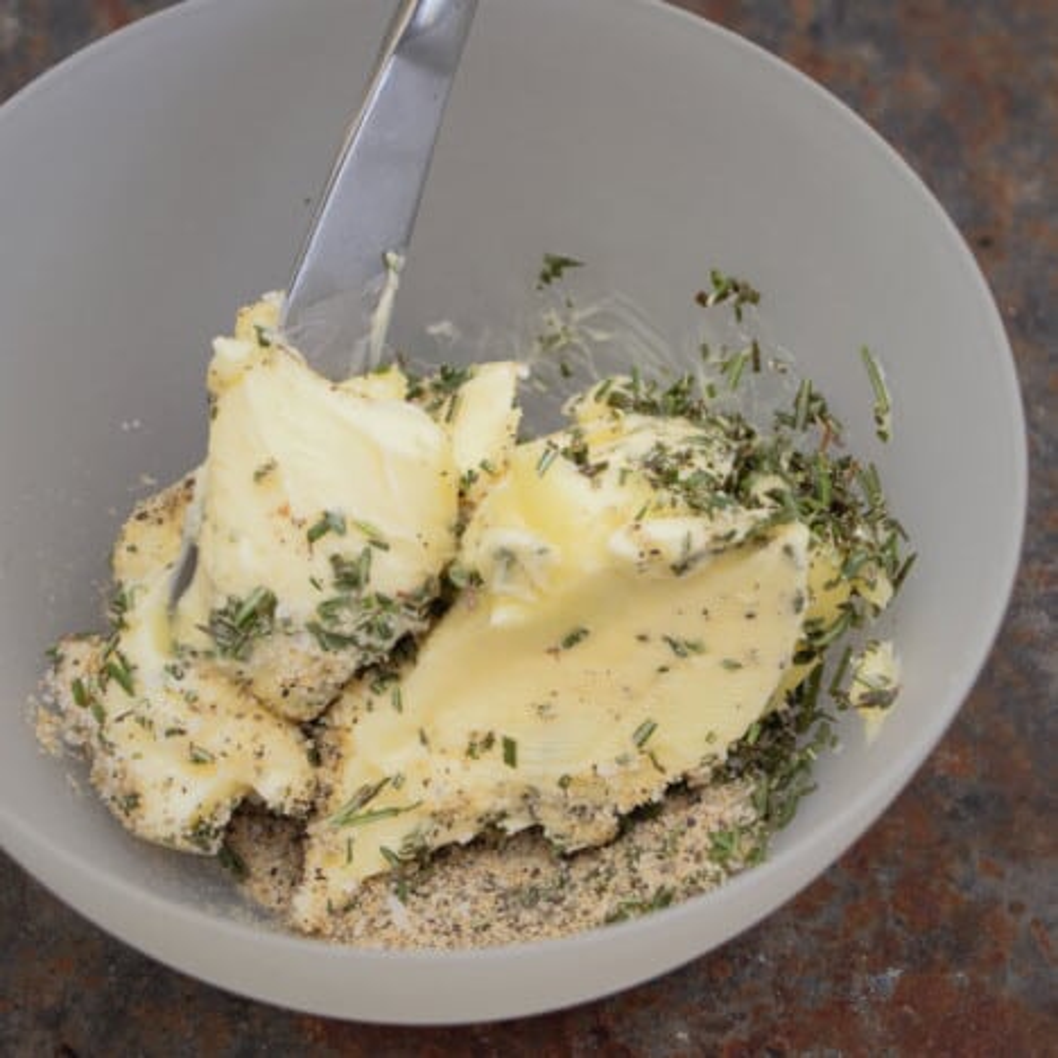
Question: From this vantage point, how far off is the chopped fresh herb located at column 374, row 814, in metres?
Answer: Around 0.264 m.

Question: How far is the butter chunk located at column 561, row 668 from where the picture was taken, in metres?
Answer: Roughly 0.262 m from the viewpoint.

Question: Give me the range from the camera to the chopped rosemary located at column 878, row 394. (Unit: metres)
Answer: 0.283 m.

